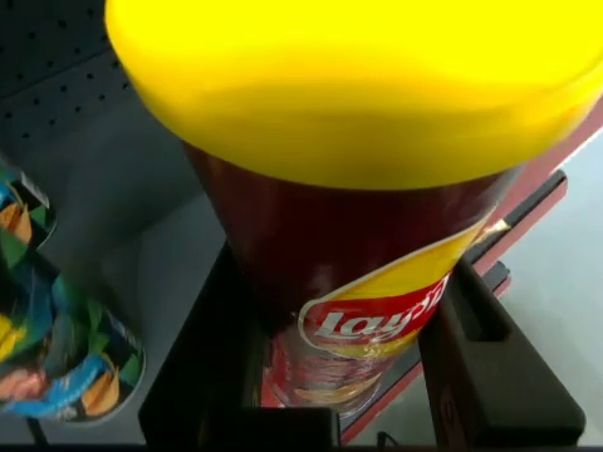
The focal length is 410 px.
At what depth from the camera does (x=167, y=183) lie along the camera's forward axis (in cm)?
34.8

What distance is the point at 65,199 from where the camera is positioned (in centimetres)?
34.6

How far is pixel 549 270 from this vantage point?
132.5 cm

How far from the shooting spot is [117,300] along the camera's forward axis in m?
0.291

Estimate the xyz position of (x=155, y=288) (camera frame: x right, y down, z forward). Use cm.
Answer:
(-10.5, 4.5, 29.4)

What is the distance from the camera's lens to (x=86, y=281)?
0.299 m

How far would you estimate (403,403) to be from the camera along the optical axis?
1.037m

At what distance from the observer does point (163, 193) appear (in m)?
0.343

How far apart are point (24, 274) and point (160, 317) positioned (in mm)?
128

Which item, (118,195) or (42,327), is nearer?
(42,327)

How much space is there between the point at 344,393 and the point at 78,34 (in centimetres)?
37.9

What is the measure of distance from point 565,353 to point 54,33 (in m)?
1.432

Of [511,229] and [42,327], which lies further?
[511,229]

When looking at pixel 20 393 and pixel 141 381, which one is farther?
pixel 141 381

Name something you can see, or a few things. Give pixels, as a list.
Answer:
- can [368, 313]
- yellow lid [368, 87]

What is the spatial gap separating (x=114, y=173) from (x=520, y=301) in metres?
1.281

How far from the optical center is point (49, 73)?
35.8 cm

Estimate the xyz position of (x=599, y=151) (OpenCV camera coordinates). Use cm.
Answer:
(114.3, -28.6, 155.6)
